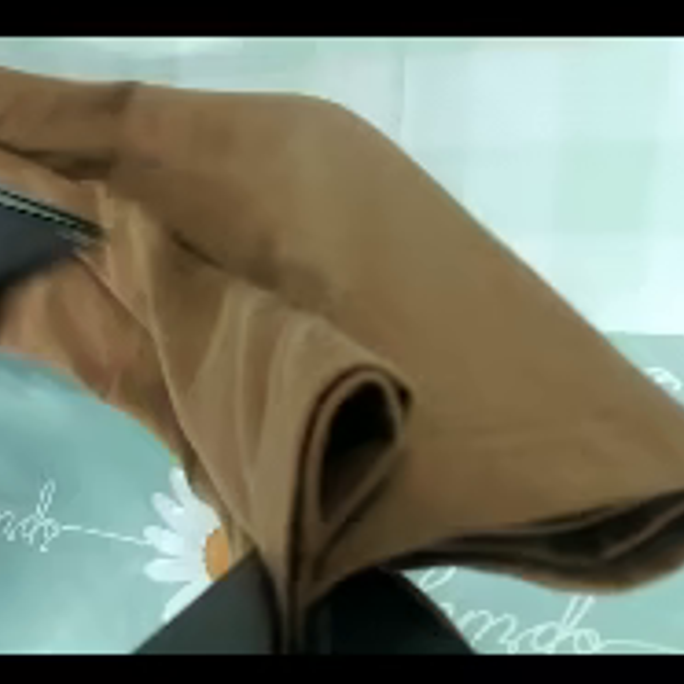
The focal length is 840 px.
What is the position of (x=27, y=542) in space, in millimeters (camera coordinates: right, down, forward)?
(-203, 129, 528)

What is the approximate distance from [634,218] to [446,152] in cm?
9.0

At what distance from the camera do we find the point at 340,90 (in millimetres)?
428

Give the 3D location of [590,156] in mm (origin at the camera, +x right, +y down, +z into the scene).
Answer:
(108, -81, 381)

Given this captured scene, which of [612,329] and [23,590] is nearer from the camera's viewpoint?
[612,329]

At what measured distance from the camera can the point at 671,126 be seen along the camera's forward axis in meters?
0.37

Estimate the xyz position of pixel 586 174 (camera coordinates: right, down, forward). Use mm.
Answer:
(107, -73, 381)

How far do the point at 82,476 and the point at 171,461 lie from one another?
6.8 centimetres

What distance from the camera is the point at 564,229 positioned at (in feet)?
1.26

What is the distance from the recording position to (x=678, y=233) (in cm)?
36.7

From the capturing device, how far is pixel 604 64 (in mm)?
378

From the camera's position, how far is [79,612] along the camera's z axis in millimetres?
511

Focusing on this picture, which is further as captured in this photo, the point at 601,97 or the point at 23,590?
the point at 23,590

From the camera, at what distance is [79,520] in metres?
0.51

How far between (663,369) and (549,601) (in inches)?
4.62

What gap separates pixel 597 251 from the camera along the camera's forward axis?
38.0cm

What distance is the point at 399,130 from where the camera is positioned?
416 mm

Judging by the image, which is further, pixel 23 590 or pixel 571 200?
pixel 23 590

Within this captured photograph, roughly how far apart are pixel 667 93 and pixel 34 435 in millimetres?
399

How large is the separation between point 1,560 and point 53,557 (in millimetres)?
45

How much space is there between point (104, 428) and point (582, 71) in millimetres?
322
